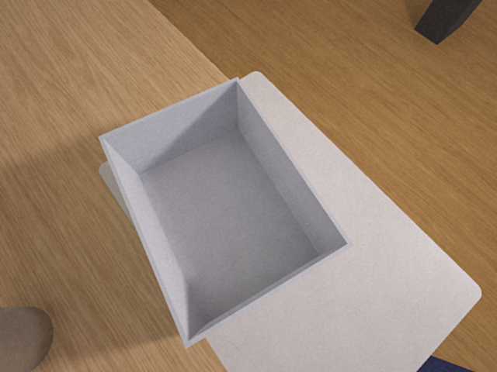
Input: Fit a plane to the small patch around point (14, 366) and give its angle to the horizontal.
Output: 87°
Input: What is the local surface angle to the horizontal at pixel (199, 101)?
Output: 89°
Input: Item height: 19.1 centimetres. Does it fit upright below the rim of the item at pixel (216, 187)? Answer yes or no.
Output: no
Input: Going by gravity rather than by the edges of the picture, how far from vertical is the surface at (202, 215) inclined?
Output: 90°
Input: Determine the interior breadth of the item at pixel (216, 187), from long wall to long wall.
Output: 19.4 centimetres
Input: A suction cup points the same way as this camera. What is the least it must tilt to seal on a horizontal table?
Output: 21°
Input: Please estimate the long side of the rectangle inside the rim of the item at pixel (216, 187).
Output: 26.1 centimetres
